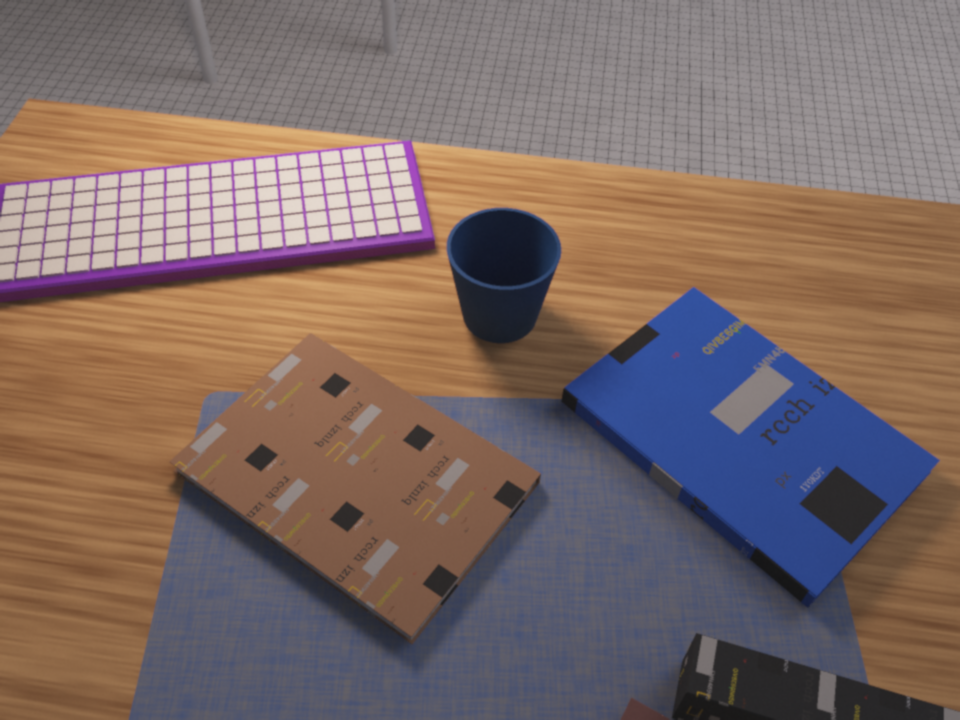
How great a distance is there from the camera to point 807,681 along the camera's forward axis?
530 mm

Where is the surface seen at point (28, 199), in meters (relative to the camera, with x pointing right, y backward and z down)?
(-0.379, -0.795, -0.135)

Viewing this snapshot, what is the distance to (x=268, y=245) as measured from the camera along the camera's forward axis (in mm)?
769

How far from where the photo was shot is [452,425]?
0.669 m

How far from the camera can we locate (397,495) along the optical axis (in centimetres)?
63.3

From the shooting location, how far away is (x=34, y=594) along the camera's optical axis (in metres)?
0.598

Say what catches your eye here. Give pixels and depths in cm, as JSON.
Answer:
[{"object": "book", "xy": [359, 482], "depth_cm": 63.8}]

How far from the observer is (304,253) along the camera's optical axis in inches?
30.27

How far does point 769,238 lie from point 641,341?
182 millimetres

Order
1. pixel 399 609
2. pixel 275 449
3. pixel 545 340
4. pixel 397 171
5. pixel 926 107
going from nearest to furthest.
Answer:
1. pixel 399 609
2. pixel 275 449
3. pixel 545 340
4. pixel 397 171
5. pixel 926 107

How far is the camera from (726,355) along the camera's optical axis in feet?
2.328

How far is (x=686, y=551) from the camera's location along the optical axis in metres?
0.627

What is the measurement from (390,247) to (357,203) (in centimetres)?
5.4

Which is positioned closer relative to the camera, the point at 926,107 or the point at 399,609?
the point at 399,609

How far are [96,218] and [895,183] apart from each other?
1.519m

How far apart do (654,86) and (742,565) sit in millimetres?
1535

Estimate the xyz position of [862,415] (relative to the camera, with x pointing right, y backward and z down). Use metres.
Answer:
(0.274, -0.678, 0.040)

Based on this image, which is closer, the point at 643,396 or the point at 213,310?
the point at 643,396
